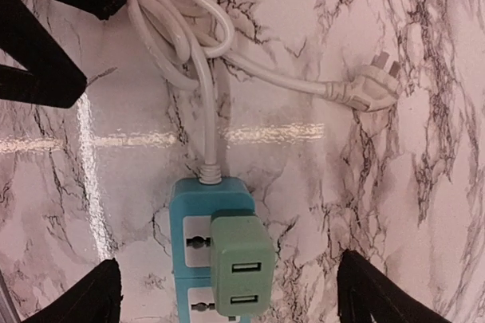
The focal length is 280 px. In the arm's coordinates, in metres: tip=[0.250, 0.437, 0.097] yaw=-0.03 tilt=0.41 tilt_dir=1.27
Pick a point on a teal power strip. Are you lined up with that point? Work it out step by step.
Teal power strip: at (196, 200)
Spot straight below the gripper: (222, 261)
Error right in the image ≈ -0.009 m
Error up in the image ≈ 0.014 m
Image right, in the arm's axes = (cos(yaw), sin(yaw)) = (cos(-0.03), sin(-0.03)) = (1.000, -0.030)
Image up, in the arm's axes = (-sin(yaw), cos(yaw)) = (0.030, 1.000)
Move = error right × image right + error up × image up = -0.009 × (1.000, -0.030) + 0.014 × (0.030, 1.000) = (-0.009, 0.014) m
New position = tip + move = (0.250, 0.437) + (-0.009, 0.014) = (0.241, 0.451) m
Length of the move = √((-0.009)² + 0.014²) = 0.017 m
Lined up (within 0.02 m)? 0.017 < 0.02, so yes
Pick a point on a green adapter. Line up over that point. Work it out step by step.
Green adapter: at (242, 254)
Spot straight below the gripper: (222, 261)
Error right in the image ≈ 0.008 m
Error up in the image ≈ 0.002 m
Image right, in the arm's axes = (cos(yaw), sin(yaw)) = (cos(-0.03), sin(-0.03)) = (1.000, -0.030)
Image up, in the arm's axes = (-sin(yaw), cos(yaw)) = (0.030, 1.000)
Move = error right × image right + error up × image up = 0.008 × (1.000, -0.030) + 0.002 × (0.030, 1.000) = (0.008, 0.002) m
New position = tip + move = (0.250, 0.437) + (0.008, 0.002) = (0.258, 0.439) m
Length of the move = √(0.008² + 0.002²) = 0.008 m
Lined up already (within 0.02 m)? 0.008 < 0.02, so yes
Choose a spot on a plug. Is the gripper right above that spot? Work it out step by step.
Plug: at (374, 90)
Spot straight below the gripper: (222, 261)
Error right in the image ≈ 0.106 m
Error up in the image ≈ 0.076 m
Image right, in the arm's axes = (cos(yaw), sin(yaw)) = (cos(-0.03), sin(-0.03)) = (1.000, -0.030)
Image up, in the arm's axes = (-sin(yaw), cos(yaw)) = (0.030, 1.000)
Move = error right × image right + error up × image up = 0.106 × (1.000, -0.030) + 0.076 × (0.030, 1.000) = (0.108, 0.073) m
New position = tip + move = (0.250, 0.437) + (0.108, 0.073) = (0.358, 0.510) m
Length of the move = √(0.108² + 0.073²) = 0.130 m
Lined up (within 0.02 m)? 0.130 ≥ 0.02, so no
